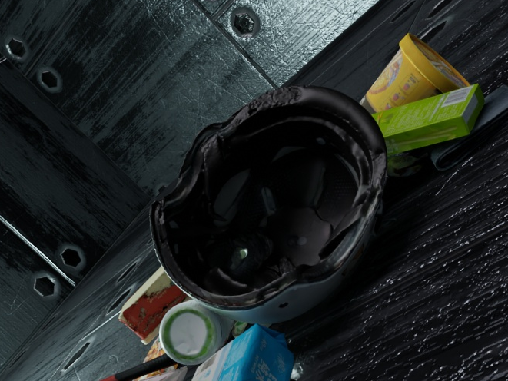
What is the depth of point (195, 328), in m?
0.805
